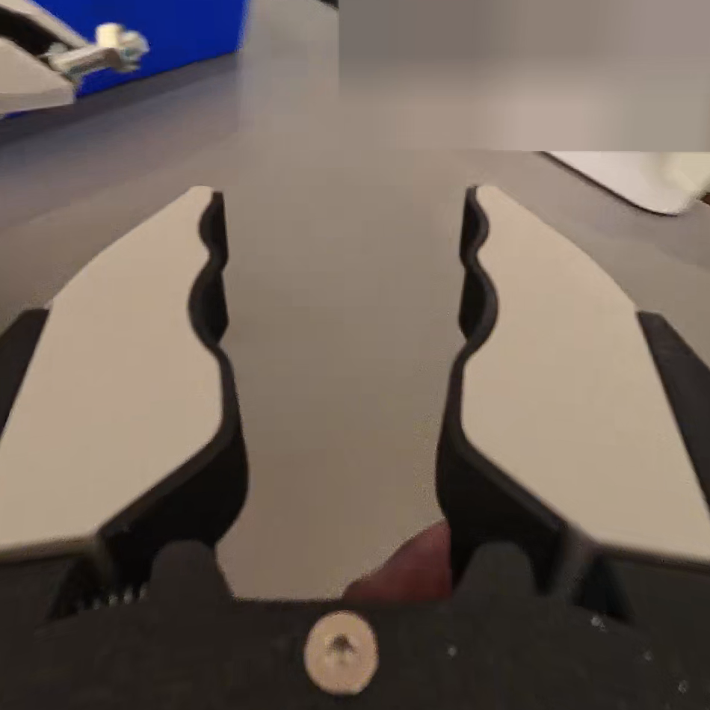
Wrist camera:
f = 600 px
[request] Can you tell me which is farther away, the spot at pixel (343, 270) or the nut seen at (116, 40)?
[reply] It would be the spot at pixel (343, 270).
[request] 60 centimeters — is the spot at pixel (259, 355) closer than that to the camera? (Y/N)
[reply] Y
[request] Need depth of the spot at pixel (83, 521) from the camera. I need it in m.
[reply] Roughly 0.067 meters from the viewpoint.
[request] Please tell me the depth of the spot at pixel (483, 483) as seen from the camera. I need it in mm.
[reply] It's roughly 74 millimeters from the lens.
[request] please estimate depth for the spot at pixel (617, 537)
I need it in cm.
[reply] Roughly 6.7 centimeters from the viewpoint.
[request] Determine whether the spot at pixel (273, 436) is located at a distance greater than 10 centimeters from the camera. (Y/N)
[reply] Y
